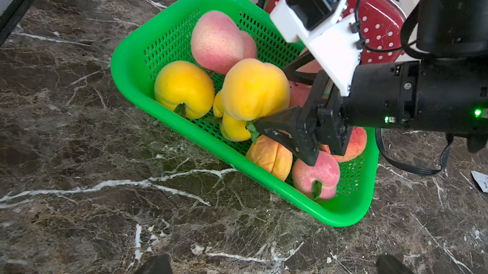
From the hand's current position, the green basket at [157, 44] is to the left.
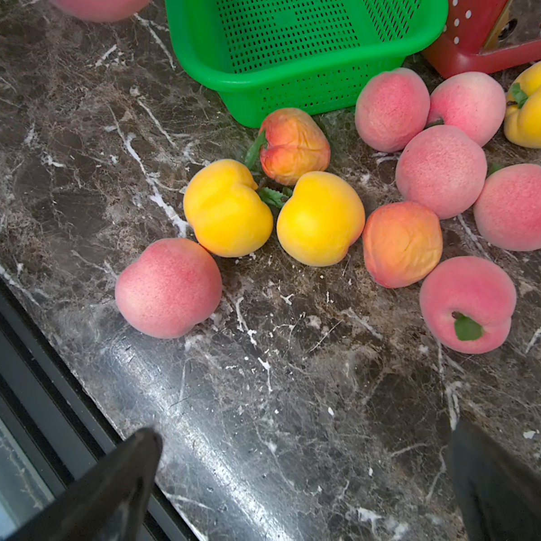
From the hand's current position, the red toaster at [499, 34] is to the right.
